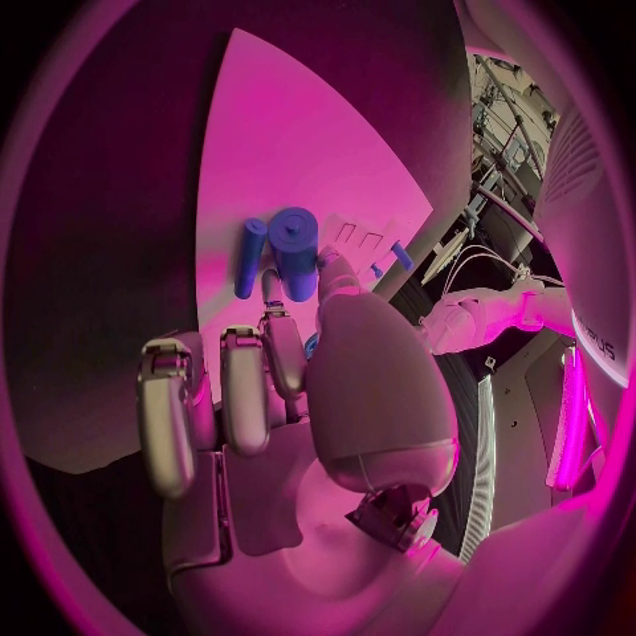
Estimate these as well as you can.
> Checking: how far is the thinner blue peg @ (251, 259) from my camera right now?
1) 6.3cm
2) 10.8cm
2
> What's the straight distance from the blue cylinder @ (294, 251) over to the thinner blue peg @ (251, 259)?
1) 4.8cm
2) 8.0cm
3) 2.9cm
3
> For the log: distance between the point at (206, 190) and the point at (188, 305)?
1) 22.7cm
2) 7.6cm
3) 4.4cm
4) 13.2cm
2
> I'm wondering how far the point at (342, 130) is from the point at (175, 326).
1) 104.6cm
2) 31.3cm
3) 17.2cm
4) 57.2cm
3
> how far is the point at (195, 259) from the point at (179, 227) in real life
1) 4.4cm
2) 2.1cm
2
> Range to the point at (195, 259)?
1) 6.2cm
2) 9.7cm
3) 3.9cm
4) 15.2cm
2
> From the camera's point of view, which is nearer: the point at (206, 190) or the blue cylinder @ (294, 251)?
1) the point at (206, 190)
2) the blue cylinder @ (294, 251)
1
